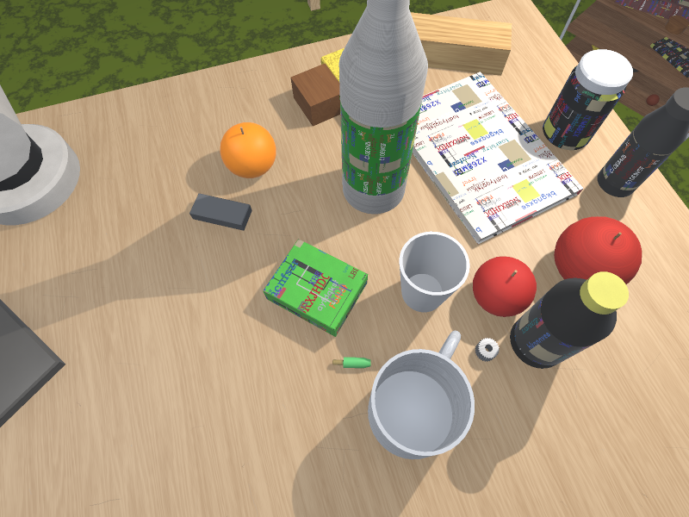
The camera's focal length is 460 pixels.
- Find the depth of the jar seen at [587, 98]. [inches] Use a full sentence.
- The jar seen at [587, 98] appears at a camera distance of 19.8 inches.
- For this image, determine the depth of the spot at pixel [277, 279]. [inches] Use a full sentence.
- Measured from the camera, the spot at pixel [277, 279] is 19.1 inches away.
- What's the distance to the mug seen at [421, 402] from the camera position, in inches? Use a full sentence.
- Seen from the camera, the mug seen at [421, 402] lies at a depth of 17.8 inches.
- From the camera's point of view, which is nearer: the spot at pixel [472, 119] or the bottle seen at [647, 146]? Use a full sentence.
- Of the bottle seen at [647, 146] and the spot at pixel [472, 119], the one nearer the lens is the bottle seen at [647, 146].
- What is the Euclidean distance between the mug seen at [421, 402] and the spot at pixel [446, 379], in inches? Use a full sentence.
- distance from the mug seen at [421, 402] to the spot at pixel [446, 379] is roughly 1.6 inches
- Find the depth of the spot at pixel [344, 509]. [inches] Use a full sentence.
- The distance from the camera to the spot at pixel [344, 509] is 16.4 inches.
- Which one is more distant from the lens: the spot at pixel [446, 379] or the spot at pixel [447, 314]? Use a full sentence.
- Seen from the camera, of the spot at pixel [446, 379] and the spot at pixel [447, 314] the further one is the spot at pixel [447, 314].
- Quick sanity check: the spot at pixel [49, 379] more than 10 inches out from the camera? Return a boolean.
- True
